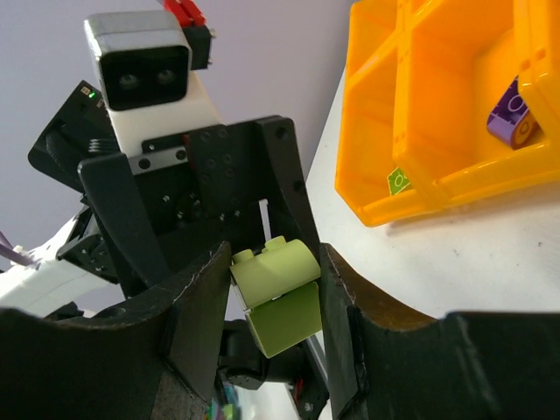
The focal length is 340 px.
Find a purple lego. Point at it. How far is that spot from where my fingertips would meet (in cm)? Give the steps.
Where the fingertips would meet: pixel (274, 250), depth ~ 14.9 cm
Purple lego: pixel (508, 115), depth ~ 27.4 cm
Forward = object depth - fingertip depth = 27.4 - 14.9 = 12.5 cm
Right of the fingertips ~ 18.4 cm
Down from the fingertips ~ -9.3 cm
Straight-line distance = sqrt(forward**2 + right**2 + down**2) = sqrt(12.5**2 + 18.4**2 + (-9.3)**2) = 24.1 cm
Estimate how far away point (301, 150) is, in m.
0.751
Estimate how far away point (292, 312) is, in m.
0.139
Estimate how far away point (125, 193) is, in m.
0.159
